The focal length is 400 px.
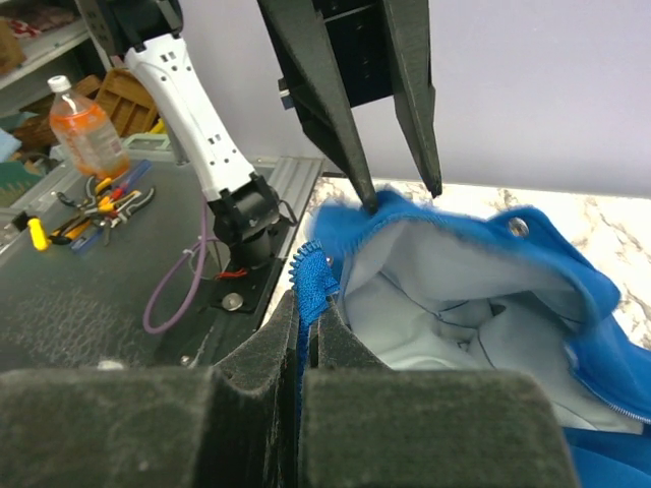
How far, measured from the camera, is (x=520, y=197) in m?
0.689

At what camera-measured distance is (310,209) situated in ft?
2.336

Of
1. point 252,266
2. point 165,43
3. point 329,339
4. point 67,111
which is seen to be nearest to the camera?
point 329,339

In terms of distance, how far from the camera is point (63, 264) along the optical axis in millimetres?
657

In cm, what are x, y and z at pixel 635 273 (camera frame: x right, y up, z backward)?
(43.3, -3.8, -55.6)

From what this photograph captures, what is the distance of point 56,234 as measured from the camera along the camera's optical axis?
2.257ft

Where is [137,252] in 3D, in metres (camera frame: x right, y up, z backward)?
(-0.320, -0.010, -0.664)

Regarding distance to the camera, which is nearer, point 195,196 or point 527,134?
point 527,134

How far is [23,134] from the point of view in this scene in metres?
2.018

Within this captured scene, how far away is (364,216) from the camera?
0.167m

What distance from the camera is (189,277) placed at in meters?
0.616

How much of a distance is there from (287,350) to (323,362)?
0.012 m

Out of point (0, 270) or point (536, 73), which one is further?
point (0, 270)

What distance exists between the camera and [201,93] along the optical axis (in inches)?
18.98

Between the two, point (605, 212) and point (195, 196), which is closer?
point (605, 212)

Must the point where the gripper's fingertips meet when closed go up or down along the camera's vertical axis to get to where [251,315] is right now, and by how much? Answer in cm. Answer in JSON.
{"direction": "down", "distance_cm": 7.7}

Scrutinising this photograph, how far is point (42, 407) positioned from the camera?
32 mm

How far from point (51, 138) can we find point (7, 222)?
163.2 cm

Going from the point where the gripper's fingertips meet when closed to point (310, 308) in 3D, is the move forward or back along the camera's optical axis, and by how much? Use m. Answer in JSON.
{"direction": "back", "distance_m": 0.029}

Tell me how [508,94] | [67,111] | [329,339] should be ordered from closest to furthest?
1. [329,339]
2. [508,94]
3. [67,111]

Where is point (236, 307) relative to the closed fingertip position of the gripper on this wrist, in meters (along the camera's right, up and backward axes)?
(-0.124, -0.066, -0.412)

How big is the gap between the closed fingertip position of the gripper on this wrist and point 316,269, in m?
0.024

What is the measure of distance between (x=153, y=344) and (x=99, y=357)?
0.233 ft

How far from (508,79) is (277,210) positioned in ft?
1.390

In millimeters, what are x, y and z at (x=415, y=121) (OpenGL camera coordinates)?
(35, 51, -161)

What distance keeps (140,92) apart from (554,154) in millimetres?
2106

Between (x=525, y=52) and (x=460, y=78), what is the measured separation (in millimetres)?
99
